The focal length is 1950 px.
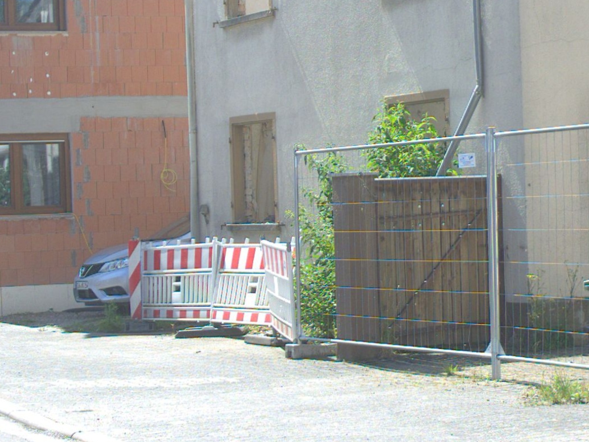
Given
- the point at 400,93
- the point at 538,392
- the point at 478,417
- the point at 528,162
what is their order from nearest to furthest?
the point at 478,417
the point at 538,392
the point at 528,162
the point at 400,93

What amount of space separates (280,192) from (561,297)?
26.2 feet

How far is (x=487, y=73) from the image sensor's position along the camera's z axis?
758 inches

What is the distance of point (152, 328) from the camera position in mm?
24447

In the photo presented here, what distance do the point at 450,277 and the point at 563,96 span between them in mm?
2025

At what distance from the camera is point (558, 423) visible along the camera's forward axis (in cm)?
1281

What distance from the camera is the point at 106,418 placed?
48.8 feet

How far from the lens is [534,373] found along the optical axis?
1623cm

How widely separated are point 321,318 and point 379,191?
2599 millimetres

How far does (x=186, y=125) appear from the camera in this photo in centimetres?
2989

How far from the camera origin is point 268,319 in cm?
2186

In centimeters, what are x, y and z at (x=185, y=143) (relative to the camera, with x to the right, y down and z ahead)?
(-167, -117, 2991)

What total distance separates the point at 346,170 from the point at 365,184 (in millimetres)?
2271

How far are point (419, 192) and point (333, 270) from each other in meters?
2.32

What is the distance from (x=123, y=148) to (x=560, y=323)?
12542mm

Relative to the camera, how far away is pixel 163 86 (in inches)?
1172

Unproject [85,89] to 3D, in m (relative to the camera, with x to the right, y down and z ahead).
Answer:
(-3.14, -1.96, 29.39)

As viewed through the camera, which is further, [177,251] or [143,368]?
[177,251]

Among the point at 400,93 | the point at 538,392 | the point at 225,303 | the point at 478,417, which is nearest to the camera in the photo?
the point at 478,417

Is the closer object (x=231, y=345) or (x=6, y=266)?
(x=231, y=345)

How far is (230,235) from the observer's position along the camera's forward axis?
82.6ft

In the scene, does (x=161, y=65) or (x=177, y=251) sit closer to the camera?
(x=177, y=251)

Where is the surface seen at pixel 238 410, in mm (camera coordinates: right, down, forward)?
(-423, 1428, 14787)
